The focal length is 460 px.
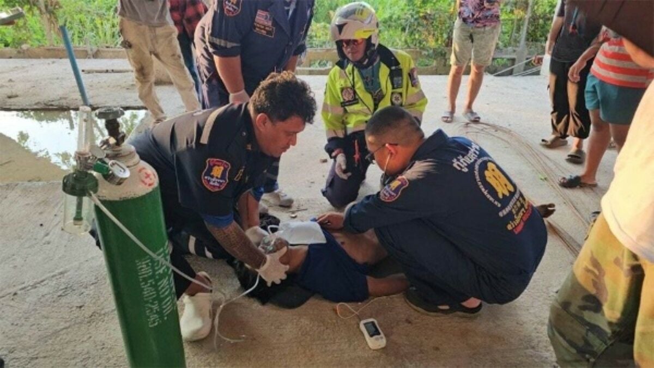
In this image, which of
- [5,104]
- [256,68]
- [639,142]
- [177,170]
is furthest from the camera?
[5,104]

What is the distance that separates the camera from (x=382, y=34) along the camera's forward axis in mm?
6633

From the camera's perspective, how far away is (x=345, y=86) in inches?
112

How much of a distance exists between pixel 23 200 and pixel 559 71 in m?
3.81

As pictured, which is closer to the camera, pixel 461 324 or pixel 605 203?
pixel 605 203

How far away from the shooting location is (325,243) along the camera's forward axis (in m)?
2.17

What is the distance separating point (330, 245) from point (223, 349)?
2.17 ft

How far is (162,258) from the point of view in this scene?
141cm

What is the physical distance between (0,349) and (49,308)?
0.79 feet

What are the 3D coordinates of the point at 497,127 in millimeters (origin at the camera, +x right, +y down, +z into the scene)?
(1585, -525, 4246)

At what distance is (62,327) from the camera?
6.43 ft

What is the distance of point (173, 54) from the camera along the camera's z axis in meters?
3.85

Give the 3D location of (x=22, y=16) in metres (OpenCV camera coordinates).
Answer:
(-0.96, -0.53, 1.44)

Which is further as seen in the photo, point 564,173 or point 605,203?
point 564,173

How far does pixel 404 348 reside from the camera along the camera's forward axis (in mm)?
1911

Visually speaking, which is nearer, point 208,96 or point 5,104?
point 208,96

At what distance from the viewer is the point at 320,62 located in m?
6.77

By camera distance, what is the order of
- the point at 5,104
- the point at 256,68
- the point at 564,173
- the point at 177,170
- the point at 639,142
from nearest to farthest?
the point at 639,142, the point at 177,170, the point at 256,68, the point at 564,173, the point at 5,104

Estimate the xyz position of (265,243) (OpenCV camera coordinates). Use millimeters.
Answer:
(-281, 271, 2092)

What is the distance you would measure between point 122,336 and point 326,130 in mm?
1813

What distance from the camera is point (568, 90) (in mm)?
3379

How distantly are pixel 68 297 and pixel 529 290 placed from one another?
2202 mm

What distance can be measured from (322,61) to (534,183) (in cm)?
419
